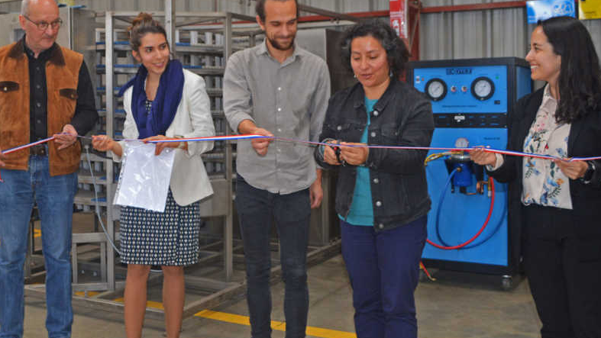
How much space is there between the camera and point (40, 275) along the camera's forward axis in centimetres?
501

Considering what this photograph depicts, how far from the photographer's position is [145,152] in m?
3.09

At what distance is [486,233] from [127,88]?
3.01 meters

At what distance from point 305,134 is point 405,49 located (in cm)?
65

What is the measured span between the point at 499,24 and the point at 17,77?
17.6 ft

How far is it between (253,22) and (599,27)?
357 cm

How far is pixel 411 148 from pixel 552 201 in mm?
511

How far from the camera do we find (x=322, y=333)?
396cm

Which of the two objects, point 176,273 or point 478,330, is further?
point 478,330

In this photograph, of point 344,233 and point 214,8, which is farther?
point 214,8

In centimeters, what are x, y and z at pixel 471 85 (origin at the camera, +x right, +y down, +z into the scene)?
(126, -63, 501)

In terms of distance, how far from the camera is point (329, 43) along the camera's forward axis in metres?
5.95

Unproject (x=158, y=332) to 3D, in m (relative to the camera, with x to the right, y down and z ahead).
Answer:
(-0.85, 0.98, 3.94)

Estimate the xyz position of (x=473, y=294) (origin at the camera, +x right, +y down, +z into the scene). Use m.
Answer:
(1.23, 0.90, 4.91)

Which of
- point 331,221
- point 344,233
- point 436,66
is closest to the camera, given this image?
point 344,233

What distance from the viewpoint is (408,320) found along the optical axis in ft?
8.60

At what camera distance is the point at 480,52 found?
7.18m

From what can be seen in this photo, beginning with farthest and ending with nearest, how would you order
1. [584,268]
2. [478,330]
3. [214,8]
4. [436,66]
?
1. [214,8]
2. [436,66]
3. [478,330]
4. [584,268]

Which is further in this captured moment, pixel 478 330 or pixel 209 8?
pixel 209 8

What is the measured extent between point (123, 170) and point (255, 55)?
83 centimetres

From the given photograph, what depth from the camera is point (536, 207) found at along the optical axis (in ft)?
7.96

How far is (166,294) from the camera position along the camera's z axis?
321 centimetres

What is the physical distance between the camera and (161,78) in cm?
315
